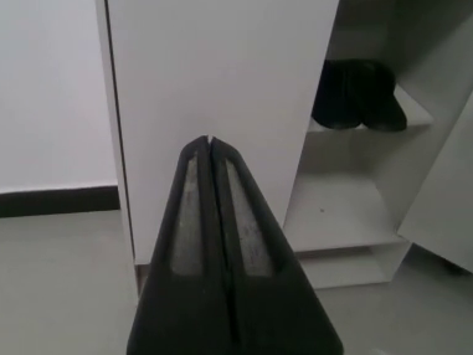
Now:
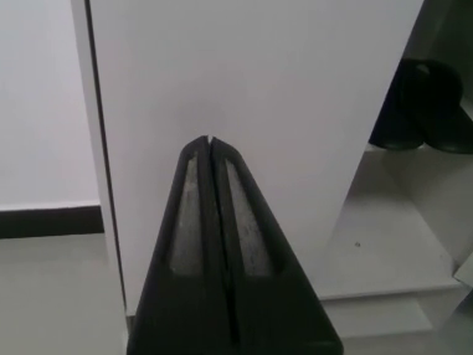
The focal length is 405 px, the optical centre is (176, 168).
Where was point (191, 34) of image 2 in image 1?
[180, 48]
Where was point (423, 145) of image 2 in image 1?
[361, 125]
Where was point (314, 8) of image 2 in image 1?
[261, 30]
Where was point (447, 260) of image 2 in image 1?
[391, 219]
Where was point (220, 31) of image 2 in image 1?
[199, 46]
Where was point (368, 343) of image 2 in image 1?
[333, 294]
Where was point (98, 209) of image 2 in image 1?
[115, 189]
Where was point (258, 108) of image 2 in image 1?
[228, 98]
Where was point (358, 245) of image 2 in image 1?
[322, 210]
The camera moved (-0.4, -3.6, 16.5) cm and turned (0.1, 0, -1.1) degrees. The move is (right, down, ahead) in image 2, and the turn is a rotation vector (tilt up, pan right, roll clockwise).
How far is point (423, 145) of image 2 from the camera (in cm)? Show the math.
Same point in image 1: (361, 125)
Lens distortion: small
With the camera's turn undone = (361, 125) rotated by (-0.1, 0, 1.1) degrees = (362, 129)
Parallax in x = 362 - 423 = -61 px
Pixels from centre = 362 - 176 = 186 px
Depth = (focal length · move right - pixels from centre · move ahead) / parallax = (405 · (-0.4) - 186 · 16.5) / (-61) = (-162 - 3069) / (-61) = -3231 / (-61) = 53.0 cm
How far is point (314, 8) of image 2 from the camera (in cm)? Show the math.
Same point in image 1: (261, 30)
Lens distortion: small
With the camera's turn undone = (261, 30) rotated by (-0.1, 0, 1.1) degrees = (264, 32)
Parallax in x = 264 - 314 = -50 px
Pixels from centre = 264 - 176 = 88 px
Depth = (focal length · move right - pixels from centre · move ahead) / parallax = (405 · (-0.4) - 88 · 16.5) / (-50) = (-162 - 1452) / (-50) = -1614 / (-50) = 32.3 cm
